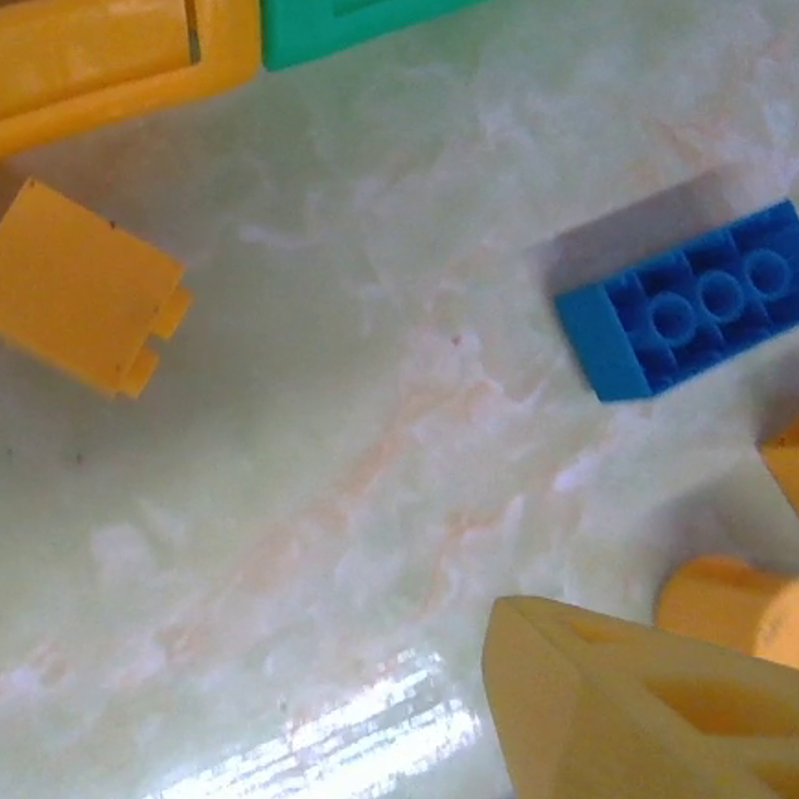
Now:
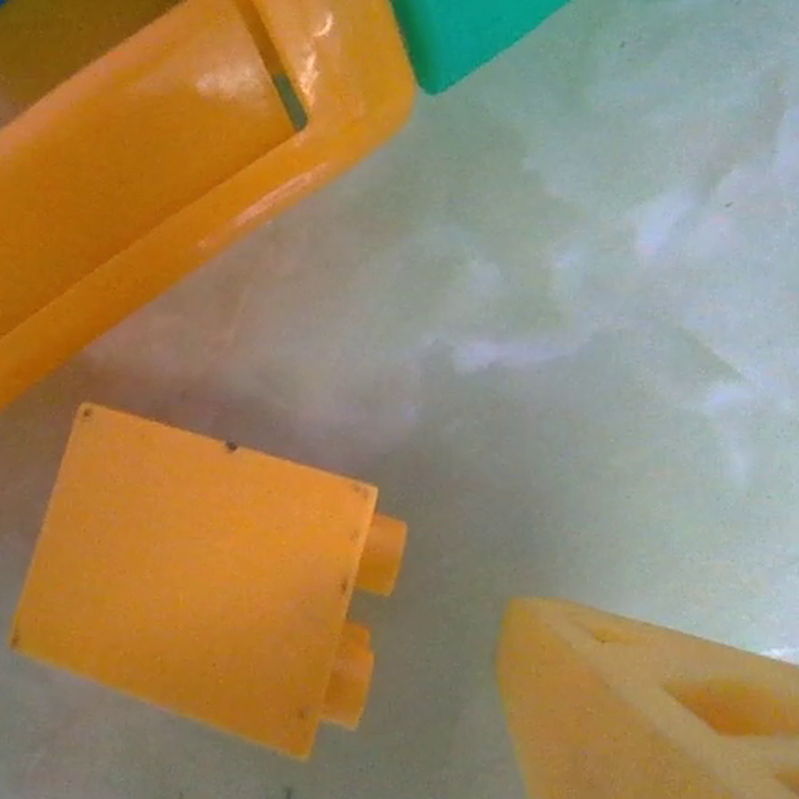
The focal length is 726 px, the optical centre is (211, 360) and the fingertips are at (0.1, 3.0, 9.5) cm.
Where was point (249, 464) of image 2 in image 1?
[120, 236]
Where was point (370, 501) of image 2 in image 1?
[180, 272]
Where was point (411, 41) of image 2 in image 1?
[265, 38]
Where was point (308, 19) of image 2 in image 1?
[216, 6]
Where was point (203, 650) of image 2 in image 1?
[71, 324]
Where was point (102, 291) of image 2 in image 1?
[47, 120]
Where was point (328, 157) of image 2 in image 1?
[203, 84]
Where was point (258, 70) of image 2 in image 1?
[181, 24]
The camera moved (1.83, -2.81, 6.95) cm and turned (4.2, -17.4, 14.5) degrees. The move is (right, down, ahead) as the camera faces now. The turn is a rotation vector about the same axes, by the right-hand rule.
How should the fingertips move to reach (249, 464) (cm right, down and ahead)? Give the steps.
Same point in image 1: (120, 236)
Lens distortion: small
Without the rotation = (120, 236) rotated by (-4.2, 17.4, -14.5) degrees = (318, 288)
Shift in y = 288 - 464 = -176 px
Pixels from centre = 288 - 360 = -72 px
Depth = (focal length · move down - pixels from centre · move ahead) / shift = (726 · (-2.81) - (-72) · 6.95) / (-176) = (-2040.06 - (-500.4)) / (-176) = -1539.66 / (-176) = 8.7 cm
Right of the camera = (x - centre x) · depth / focal length = (249 - 211) · 8.7 / 726 = 0.5 cm
Down from the camera = (y - centre y) · depth / focal length = (464 - 360) · 8.7 / 726 = 1.2 cm
Offset = (right, down, depth) - fingertips = (0.5, 1.2, 8.7) - (0.1, 3.0, 9.5) = (0.4, -1.8, -0.8) cm
Would closing now pinch that exact spot? no
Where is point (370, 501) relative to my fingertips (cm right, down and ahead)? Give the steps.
Same point in image 1: (180, 272)
Lens distortion: small
Without the rotation = (180, 272) rotated by (-4.2, 17.4, -14.5) degrees = (387, 306)
Shift in y = 306 - 501 = -195 px
Pixels from centre = 306 - 360 = -54 px
Depth = (focal length · move down - pixels from centre · move ahead) / shift = (726 · (-2.81) - (-54) · 6.95) / (-195) = (-2040.06 - (-375.3)) / (-195) = -1664.76 / (-195) = 8.5 cm
Right of the camera = (x - centre x) · depth / focal length = (370 - 211) · 8.5 / 726 = 1.9 cm
Down from the camera = (y - centre y) · depth / focal length = (501 - 360) · 8.5 / 726 = 1.7 cm
Offset = (right, down, depth) - fingertips = (1.9, 1.7, 8.5) - (0.1, 3.0, 9.5) = (1.8, -1.3, -1.0) cm
Would closing now pinch that exact spot? maybe
